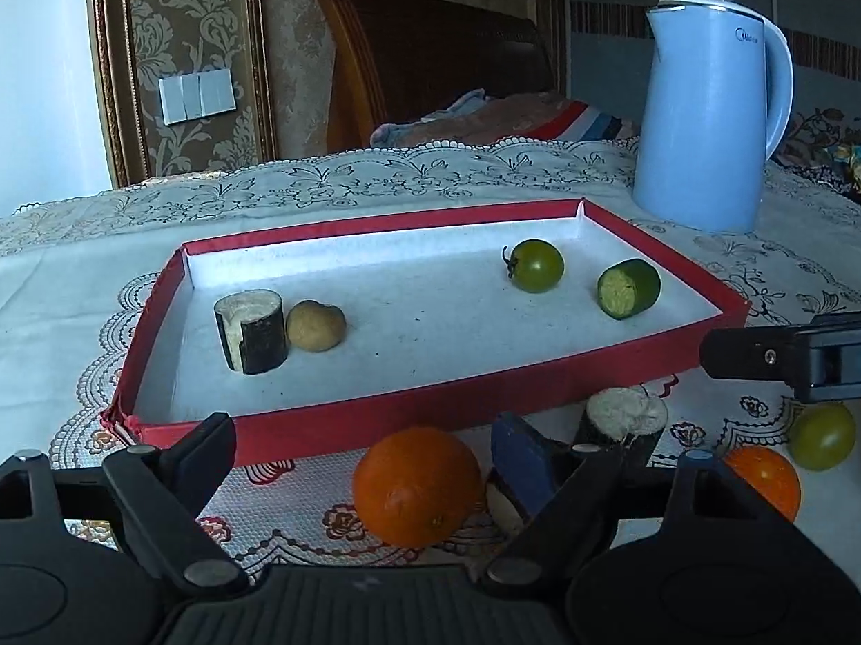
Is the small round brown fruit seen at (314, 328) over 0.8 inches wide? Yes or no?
Yes.

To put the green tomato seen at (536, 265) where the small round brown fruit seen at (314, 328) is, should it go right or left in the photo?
Left.

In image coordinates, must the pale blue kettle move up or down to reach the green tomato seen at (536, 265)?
Down.

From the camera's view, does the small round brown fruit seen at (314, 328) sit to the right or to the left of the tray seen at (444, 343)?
Left.

